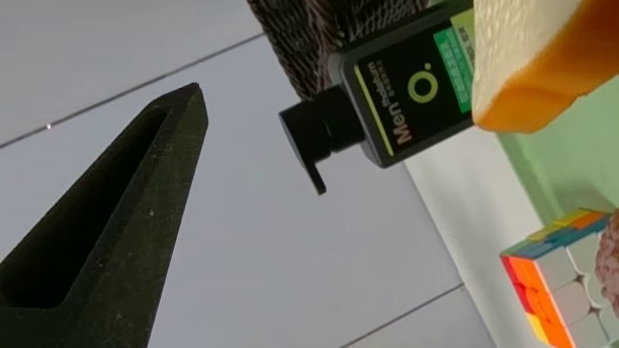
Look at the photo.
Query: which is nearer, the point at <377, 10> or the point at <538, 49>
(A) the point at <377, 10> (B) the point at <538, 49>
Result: (B)
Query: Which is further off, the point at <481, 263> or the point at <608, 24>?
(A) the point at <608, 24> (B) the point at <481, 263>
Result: (B)
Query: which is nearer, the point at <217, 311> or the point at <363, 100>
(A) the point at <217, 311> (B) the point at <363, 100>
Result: (B)
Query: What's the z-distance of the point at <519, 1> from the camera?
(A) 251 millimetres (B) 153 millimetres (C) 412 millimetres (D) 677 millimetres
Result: (B)
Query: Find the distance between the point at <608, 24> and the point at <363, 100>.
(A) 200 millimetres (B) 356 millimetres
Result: (A)
